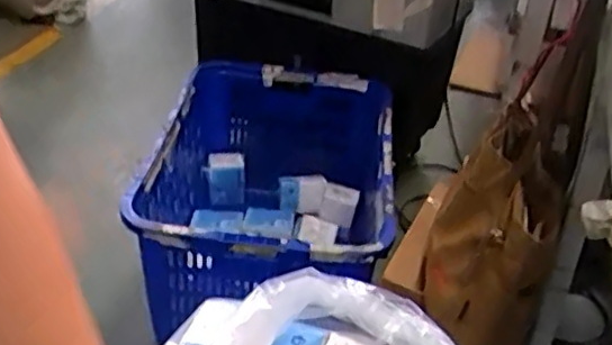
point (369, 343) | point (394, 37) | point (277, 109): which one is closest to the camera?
point (369, 343)

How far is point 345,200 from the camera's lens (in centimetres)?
176.8

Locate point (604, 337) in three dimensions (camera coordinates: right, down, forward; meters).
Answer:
(0.669, 0.371, 1.606)

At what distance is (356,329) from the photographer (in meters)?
0.641

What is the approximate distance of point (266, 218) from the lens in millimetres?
1756

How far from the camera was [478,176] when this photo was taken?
1.103 m

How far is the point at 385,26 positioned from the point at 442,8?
19.8 cm

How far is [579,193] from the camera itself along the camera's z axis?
3.297 feet

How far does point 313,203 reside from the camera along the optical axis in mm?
1822

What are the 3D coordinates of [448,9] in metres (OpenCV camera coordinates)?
(0.346, -0.396, 1.749)

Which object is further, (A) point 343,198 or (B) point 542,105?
(A) point 343,198

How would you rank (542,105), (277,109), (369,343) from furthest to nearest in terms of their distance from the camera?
(277,109)
(542,105)
(369,343)

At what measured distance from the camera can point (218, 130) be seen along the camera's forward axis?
191.7 centimetres

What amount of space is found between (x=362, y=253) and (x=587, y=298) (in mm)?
761

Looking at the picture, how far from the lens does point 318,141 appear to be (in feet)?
6.035

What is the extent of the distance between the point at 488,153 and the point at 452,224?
12.6 centimetres

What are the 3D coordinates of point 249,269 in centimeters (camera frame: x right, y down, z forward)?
(-10.0, 17.1, 127.0)

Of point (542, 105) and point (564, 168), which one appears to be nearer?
point (564, 168)

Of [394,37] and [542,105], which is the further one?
[394,37]

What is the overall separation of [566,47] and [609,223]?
23.35 inches

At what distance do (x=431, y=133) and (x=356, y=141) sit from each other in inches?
13.14

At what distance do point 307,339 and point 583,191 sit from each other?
1.685 ft

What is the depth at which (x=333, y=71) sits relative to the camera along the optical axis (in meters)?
1.785
